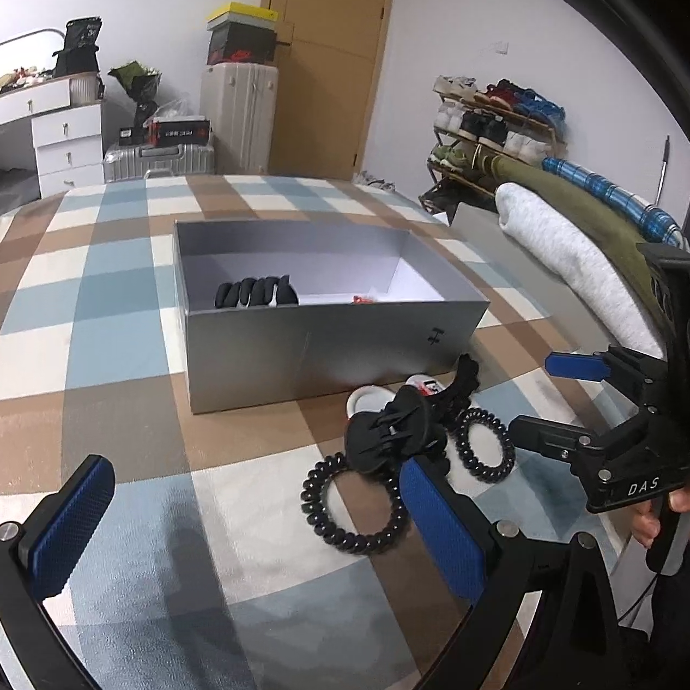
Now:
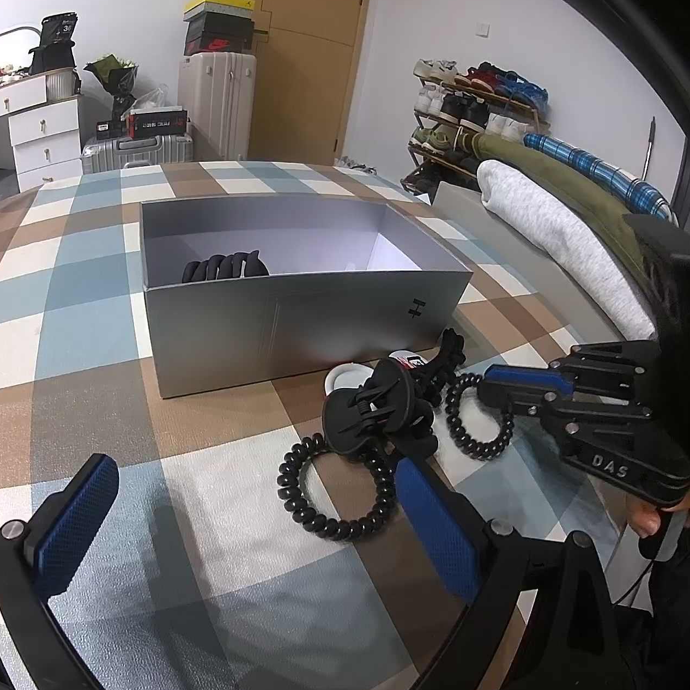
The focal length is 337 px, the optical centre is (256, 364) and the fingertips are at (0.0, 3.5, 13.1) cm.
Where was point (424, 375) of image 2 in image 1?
[441, 401]
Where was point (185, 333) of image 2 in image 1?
[219, 354]
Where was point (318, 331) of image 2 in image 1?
[343, 355]
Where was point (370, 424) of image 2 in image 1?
[389, 447]
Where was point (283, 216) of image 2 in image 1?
[310, 239]
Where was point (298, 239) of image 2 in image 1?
[324, 263]
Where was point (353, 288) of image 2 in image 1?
[378, 316]
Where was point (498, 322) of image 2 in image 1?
[512, 347]
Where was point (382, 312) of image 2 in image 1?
[403, 338]
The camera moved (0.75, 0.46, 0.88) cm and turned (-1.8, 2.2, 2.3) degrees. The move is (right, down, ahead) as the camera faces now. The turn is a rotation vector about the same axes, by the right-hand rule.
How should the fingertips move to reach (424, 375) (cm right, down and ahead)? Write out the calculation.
Same point in image 1: (441, 401)
Lens distortion: too large to triangulate
Depth by eye ≈ 16.6 cm
Right of the camera ≈ 9.1 cm
Down from the camera ≈ 0.6 cm
From the fingertips = (right, down, depth) − fingertips = (9.1, 0.6, 16.6) − (0.0, 3.5, 13.1) = (9.1, -2.9, 3.5) cm
Is that point where the fingertips would close? no
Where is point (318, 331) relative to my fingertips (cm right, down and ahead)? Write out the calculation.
Same point in image 1: (343, 355)
Lens distortion: too large to triangulate
Depth by eye ≈ 15.8 cm
Right of the camera = (x − centre x) × depth ÷ focal length = (318 − 256) × 15.8 ÷ 337 = 2.9 cm
Down from the camera = (y − centre y) × depth ÷ focal length = (331 − 364) × 15.8 ÷ 337 = -1.5 cm
From the fingertips = (right, down, depth) − fingertips = (2.9, -1.5, 15.8) − (0.0, 3.5, 13.1) = (2.9, -5.0, 2.7) cm
Is that point where the fingertips would close? no
